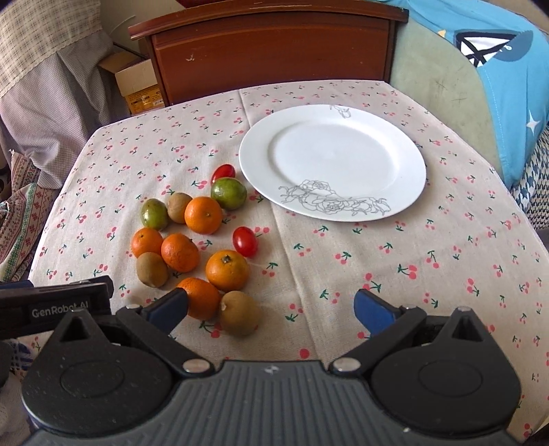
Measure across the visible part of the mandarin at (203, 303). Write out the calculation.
Real span: about 3.0 cm
Opposite edges: (193, 277), (210, 319)
Span in pixels = sqrt((210 - 193)^2 + (319 - 277)^2) = 45 px
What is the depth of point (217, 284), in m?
0.174
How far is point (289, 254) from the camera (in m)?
0.200
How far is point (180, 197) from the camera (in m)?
0.217
